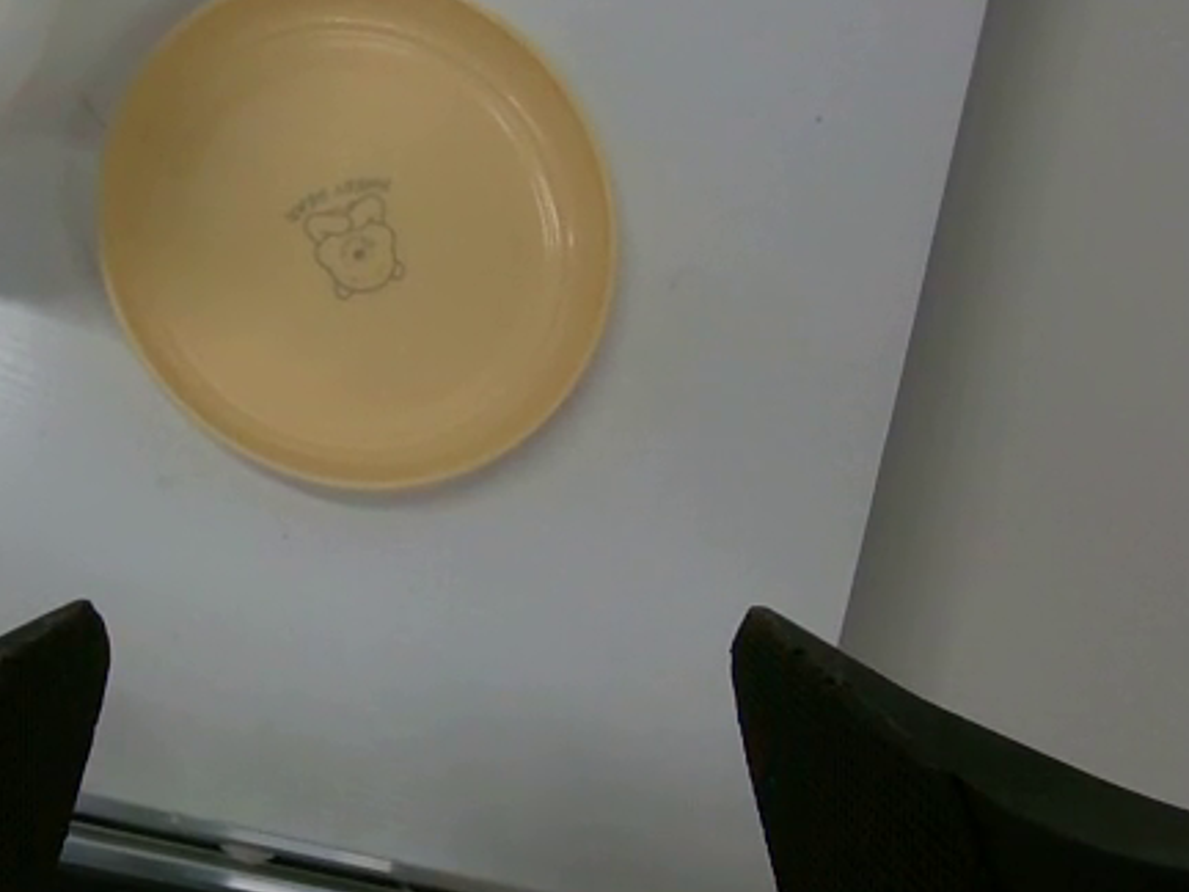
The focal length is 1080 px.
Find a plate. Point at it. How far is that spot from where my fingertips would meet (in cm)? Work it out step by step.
Where the fingertips would meet: pixel (416, 624), depth ≈ 14.9 cm
Plate: pixel (359, 238), depth ≈ 42.2 cm
Forward = object depth - fingertip depth = 42.2 - 14.9 = 27.3 cm
Right of the fingertips ≈ -3.3 cm
Down from the fingertips ≈ -11.6 cm
Straight-line distance = √(forward² + right² + down²) = √(27.3² + (-3.3)² + (-11.6)²) = 29.8 cm
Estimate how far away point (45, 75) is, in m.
0.40
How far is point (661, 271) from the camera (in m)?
0.46
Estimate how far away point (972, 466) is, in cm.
48.1
